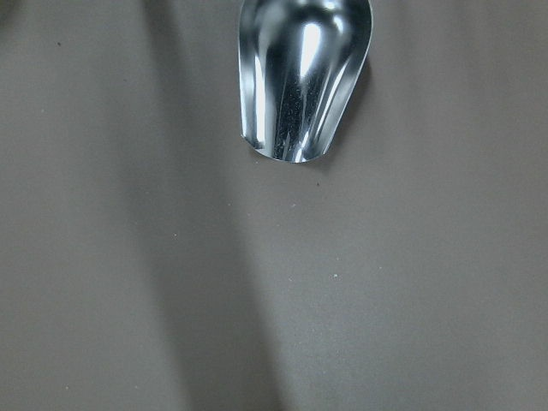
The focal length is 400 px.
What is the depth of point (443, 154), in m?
0.326
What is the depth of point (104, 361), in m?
0.360
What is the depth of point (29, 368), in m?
0.365
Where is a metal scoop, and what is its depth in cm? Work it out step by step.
Location: (303, 47)
Endpoints: (240, 81), (356, 81)
Size in the image = 356 - 240 = 116 px
True size ≈ 8.9 cm
Distance from the camera = focal length · true size / size in the image = 400 · 8.9 / 116 = 30.7 cm
